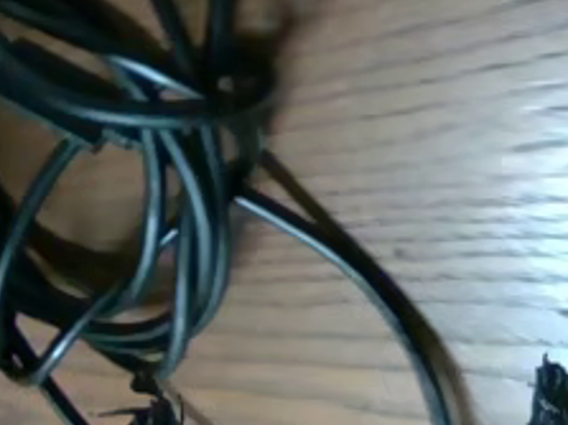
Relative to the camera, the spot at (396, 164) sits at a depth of 16.4 cm.
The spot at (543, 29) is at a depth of 13.7 cm.
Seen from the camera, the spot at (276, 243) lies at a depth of 19.1 cm.
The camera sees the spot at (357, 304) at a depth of 18.8 cm.
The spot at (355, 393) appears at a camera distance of 20.1 cm.
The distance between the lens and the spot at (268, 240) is 19.2 cm.
